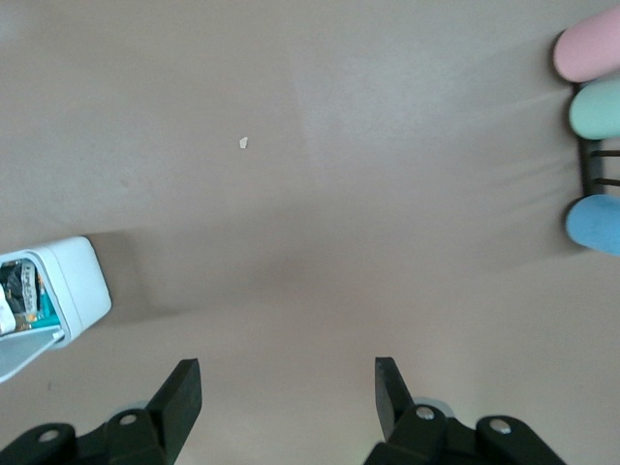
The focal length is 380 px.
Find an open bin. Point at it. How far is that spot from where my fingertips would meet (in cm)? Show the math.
Where the fingertips would meet: at (287, 370), depth ≈ 16.4 cm
Open bin: at (73, 286), depth ≈ 55.4 cm
Forward = object depth − fingertip depth = 55.4 − 16.4 = 39.0 cm
Right of the fingertips ≈ -34.6 cm
Down from the fingertips ≈ 1.8 cm
Total distance = √(forward² + right² + down²) = √(39.0² + (-34.6)² + 1.8²) = 52.2 cm
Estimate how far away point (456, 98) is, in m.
0.528
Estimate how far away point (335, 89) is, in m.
0.537
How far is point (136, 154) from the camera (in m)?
0.581
